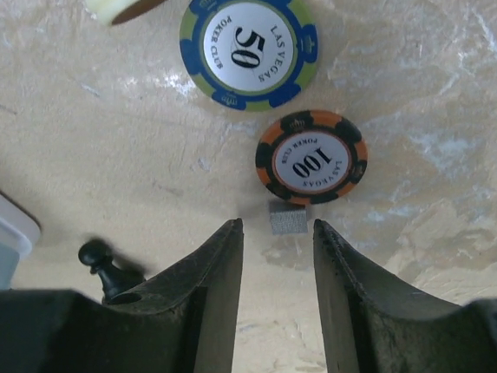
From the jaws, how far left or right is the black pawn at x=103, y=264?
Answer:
It's 7.6 cm to the left.
